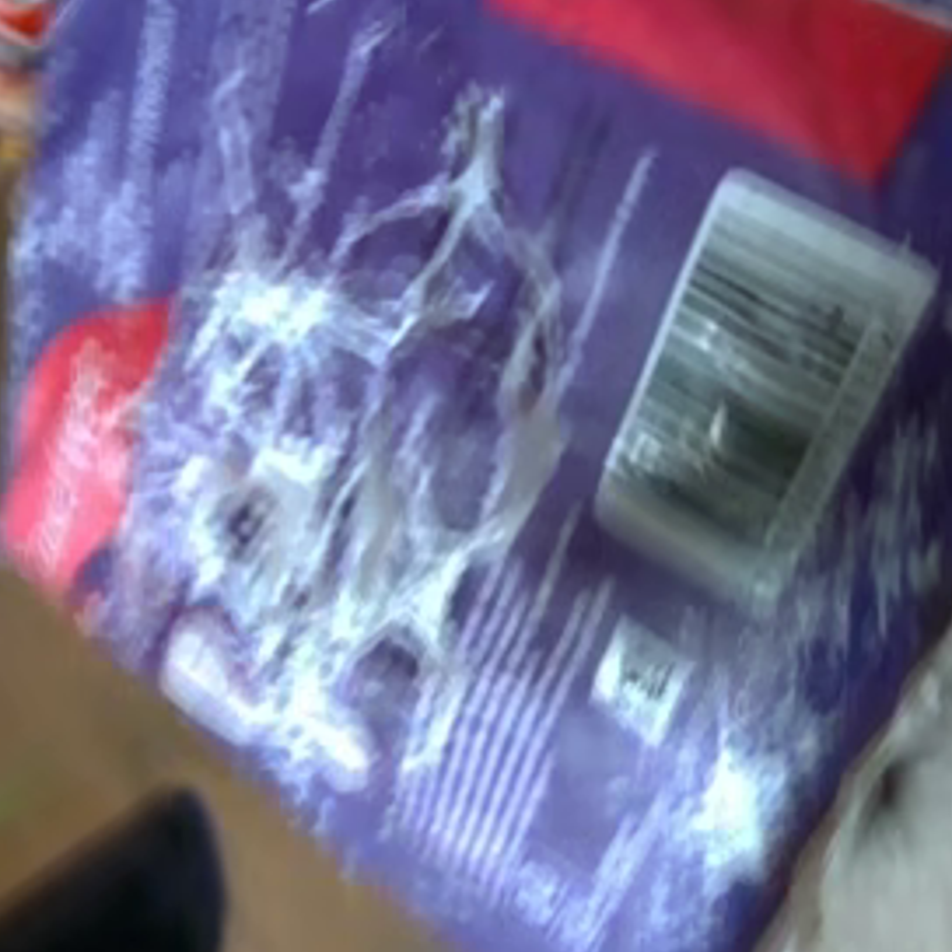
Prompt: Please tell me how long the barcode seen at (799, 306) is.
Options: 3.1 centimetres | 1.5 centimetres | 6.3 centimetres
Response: 3.1 centimetres

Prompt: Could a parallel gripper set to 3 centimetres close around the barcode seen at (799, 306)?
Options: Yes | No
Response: Yes

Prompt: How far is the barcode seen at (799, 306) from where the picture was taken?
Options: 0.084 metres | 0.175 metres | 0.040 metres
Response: 0.084 metres

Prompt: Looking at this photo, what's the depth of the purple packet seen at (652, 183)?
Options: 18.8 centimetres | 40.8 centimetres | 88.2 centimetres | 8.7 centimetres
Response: 8.7 centimetres

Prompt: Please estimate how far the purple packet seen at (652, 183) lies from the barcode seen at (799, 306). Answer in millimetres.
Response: 15 millimetres

